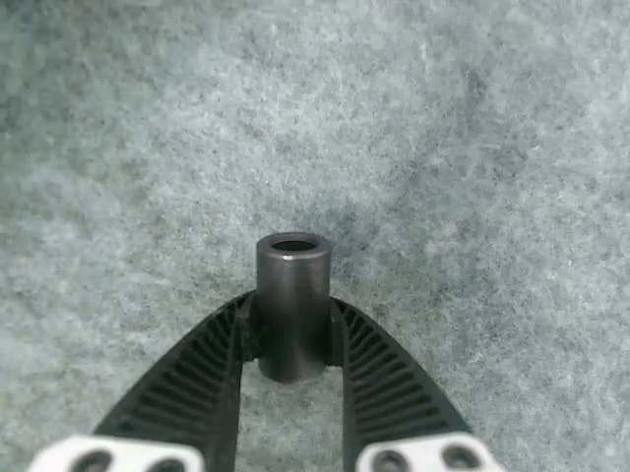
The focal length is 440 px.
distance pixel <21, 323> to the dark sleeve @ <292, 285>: 3.1 inches
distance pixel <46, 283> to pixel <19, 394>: 1.2 inches
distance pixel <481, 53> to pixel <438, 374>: 4.2 inches
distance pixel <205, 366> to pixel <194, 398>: 0.4 inches
